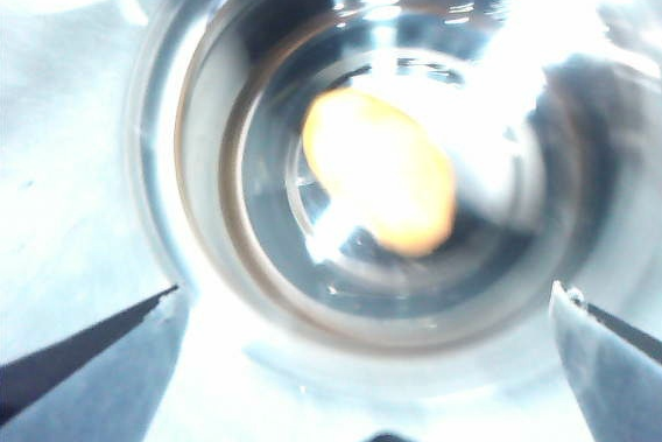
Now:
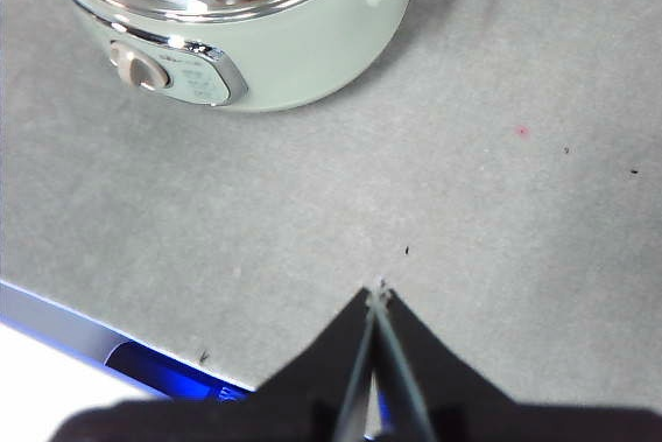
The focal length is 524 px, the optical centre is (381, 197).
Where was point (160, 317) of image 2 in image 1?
out of view
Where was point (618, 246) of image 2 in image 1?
out of view
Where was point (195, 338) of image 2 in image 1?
out of view
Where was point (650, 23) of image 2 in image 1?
out of view
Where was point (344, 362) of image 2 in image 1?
on the gripper
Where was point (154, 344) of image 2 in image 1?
out of view
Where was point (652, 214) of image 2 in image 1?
out of view
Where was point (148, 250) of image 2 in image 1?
out of view
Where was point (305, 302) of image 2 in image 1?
out of view
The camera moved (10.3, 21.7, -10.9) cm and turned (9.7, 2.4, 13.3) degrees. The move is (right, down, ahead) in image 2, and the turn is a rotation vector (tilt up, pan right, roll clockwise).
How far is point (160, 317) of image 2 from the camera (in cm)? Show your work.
In image 1: out of view, so can't triangulate
Depth by eye ≈ 37.8 cm
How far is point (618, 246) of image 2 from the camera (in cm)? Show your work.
In image 1: out of view, so can't triangulate
Depth by eye ≈ 39.2 cm
